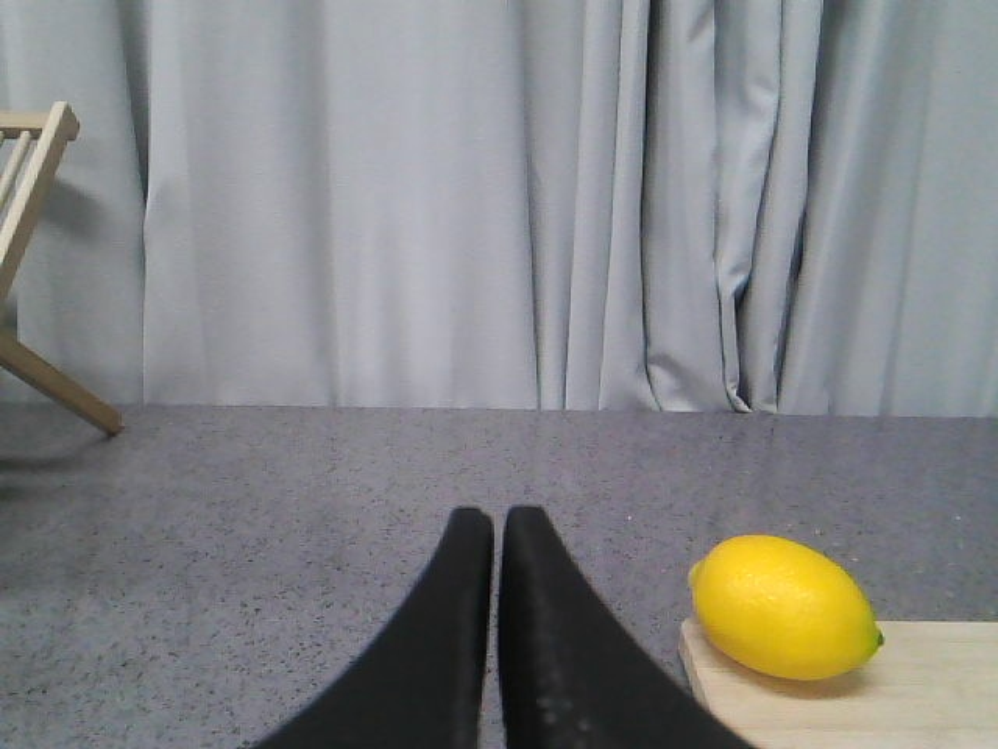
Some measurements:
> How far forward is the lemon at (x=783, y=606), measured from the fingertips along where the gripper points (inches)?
7.9 inches from the fingertips.
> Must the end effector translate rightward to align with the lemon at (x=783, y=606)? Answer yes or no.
yes
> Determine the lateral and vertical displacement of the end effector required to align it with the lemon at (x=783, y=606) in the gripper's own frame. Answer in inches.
Move 5.4 inches right and 6.8 inches down.
